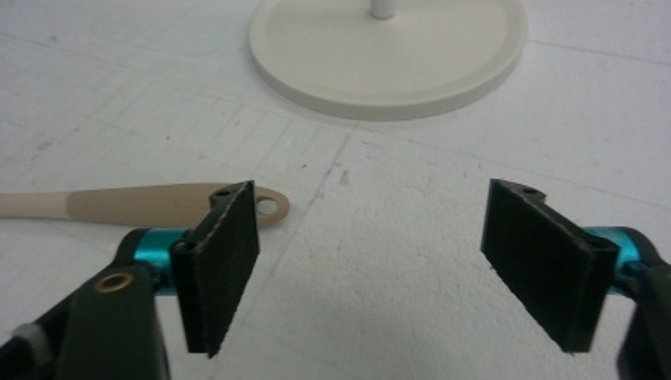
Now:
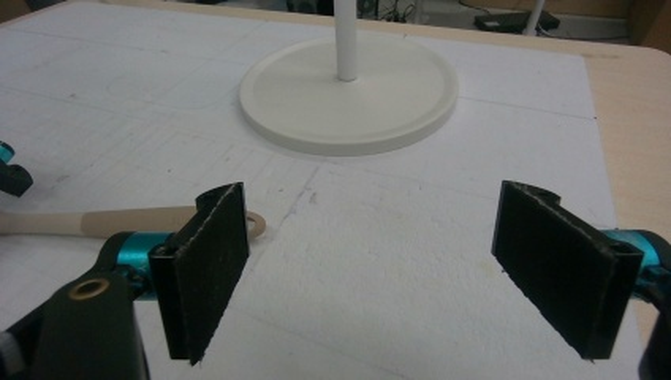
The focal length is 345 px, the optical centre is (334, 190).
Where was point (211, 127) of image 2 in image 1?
[216, 80]
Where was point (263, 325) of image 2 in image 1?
[288, 349]
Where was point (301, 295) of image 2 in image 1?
[333, 310]
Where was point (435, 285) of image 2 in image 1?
[504, 303]
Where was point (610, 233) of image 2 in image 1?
on the gripper
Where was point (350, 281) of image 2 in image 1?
[394, 292]
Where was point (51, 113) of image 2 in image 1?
[29, 60]
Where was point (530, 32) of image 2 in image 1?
out of view
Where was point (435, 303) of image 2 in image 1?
[505, 328]
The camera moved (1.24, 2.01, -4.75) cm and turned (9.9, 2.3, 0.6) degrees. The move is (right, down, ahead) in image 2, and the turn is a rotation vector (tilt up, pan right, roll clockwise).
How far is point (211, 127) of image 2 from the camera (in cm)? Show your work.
Match in image 1: (216, 80)
Lens distortion: small
With the camera's turn undone = (216, 80) rotated by (-9.9, -2.3, -0.6) degrees = (204, 143)
Disparity in y = 143 - 127 = 16 px
Pixels from centre = 143 - 190 = -47 px
Depth = (focal length * move down - pixels from centre * move ahead) / disparity = (345 * 2.01 - (-47) * (-4.75)) / 16 = (693.45 - 223.25) / 16 = 470.2 / 16 = 29.4 cm
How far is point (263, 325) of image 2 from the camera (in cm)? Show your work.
Match in image 1: (288, 349)
Lens distortion: small
With the camera's turn undone = (288, 349) rotated by (-9.9, -2.3, -0.6) degrees = (270, 430)
Disparity in y = 430 - 325 = 105 px
Pixels from centre = 430 - 190 = 240 px
Depth = (focal length * move down - pixels from centre * move ahead) / disparity = (345 * 2.01 - 240 * (-4.75)) / 105 = (693.45 - (-1140)) / 105 = 1833.45 / 105 = 17.5 cm
